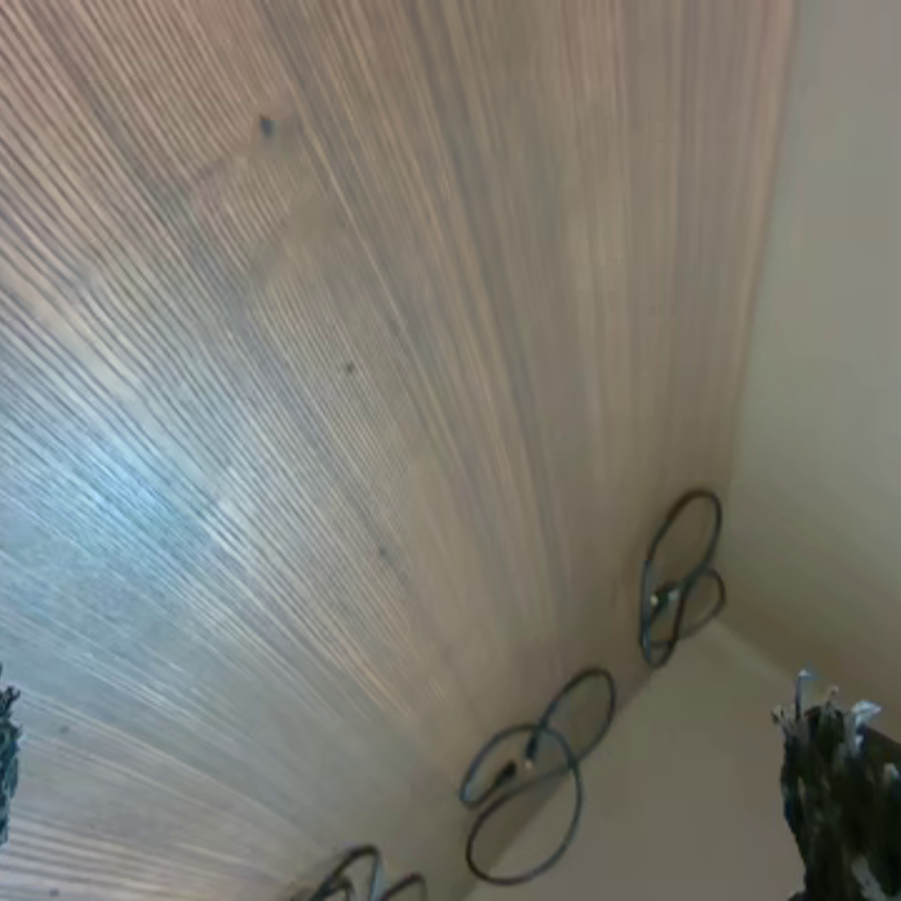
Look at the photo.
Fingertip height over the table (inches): 6
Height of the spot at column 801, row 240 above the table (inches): 1
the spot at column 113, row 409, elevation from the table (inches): 0
